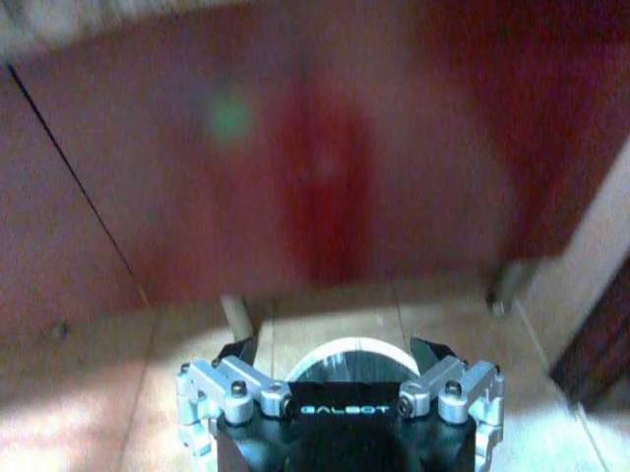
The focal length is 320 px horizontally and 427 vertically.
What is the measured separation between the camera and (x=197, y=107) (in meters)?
0.384

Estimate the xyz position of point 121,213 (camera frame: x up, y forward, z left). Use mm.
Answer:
(32, 462, 285)

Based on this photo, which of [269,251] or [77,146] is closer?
[77,146]

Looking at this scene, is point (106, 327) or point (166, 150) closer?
point (166, 150)

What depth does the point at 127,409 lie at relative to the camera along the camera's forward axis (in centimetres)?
70.0

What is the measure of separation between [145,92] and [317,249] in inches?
11.42

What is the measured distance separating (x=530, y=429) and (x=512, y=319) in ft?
0.651

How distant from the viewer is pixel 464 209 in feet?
1.636

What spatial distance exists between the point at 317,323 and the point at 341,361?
0.363 meters

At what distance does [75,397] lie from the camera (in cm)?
72.9

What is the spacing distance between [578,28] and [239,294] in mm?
552

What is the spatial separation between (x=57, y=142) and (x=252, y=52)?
0.875 ft

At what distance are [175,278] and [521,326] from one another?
74.1cm

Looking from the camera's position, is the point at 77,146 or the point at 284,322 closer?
the point at 77,146

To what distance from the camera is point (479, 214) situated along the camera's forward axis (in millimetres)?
506

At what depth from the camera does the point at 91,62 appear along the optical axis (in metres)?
0.350

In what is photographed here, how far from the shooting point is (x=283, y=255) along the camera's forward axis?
1.738ft

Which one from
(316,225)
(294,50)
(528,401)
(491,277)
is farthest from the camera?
(491,277)

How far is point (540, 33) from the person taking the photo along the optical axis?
0.359m

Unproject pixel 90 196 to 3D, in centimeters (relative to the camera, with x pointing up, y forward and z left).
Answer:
(4.9, 44.3, 31.7)

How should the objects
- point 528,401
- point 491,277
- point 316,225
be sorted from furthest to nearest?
point 491,277, point 528,401, point 316,225

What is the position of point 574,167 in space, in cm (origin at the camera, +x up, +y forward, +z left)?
(8.4, 46.5, -38.0)

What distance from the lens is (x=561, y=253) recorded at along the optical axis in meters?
0.568
